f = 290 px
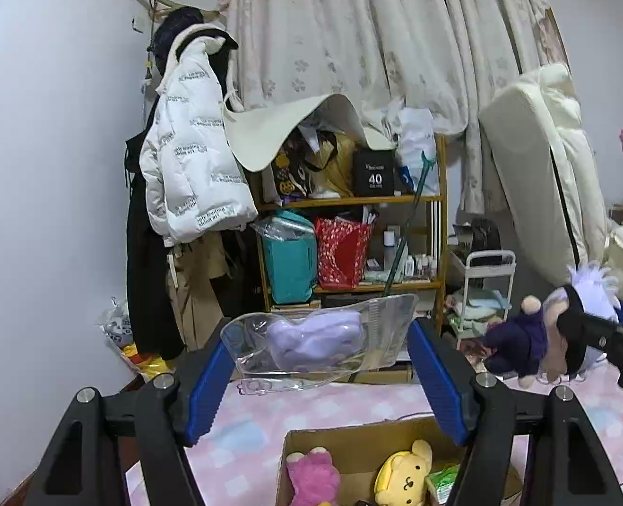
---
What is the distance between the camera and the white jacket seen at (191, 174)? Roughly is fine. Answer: About 28 inches.
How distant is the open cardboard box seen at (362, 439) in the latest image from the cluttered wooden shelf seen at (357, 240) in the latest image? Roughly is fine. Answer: About 31 inches.
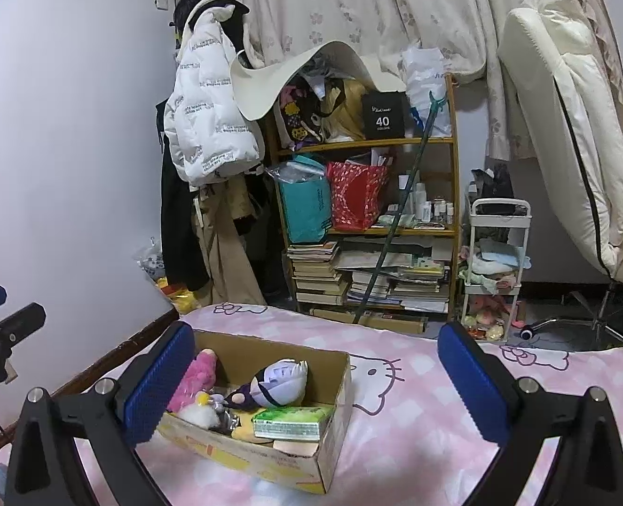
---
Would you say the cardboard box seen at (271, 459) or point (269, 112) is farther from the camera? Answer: Point (269, 112).
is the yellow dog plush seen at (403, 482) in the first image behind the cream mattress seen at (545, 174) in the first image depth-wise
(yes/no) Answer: No.
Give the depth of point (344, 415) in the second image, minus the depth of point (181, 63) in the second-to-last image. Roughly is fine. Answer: -20 inches.
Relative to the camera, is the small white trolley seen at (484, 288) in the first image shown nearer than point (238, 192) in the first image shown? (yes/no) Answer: No.
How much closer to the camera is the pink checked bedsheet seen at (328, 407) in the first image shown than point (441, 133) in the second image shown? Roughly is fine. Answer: 14 inches.
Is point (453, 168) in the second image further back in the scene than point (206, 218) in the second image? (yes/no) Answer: No.
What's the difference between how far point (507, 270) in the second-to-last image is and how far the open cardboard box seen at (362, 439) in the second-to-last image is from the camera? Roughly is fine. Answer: About 20 inches.
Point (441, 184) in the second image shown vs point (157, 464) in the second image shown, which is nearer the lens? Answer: Point (157, 464) in the second image shown.
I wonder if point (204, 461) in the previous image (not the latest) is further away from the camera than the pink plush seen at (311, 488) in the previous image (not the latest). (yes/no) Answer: Yes.
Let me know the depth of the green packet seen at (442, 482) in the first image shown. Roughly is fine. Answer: About 9 inches.
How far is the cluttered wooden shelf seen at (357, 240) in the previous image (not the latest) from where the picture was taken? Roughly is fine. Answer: About 40 inches.
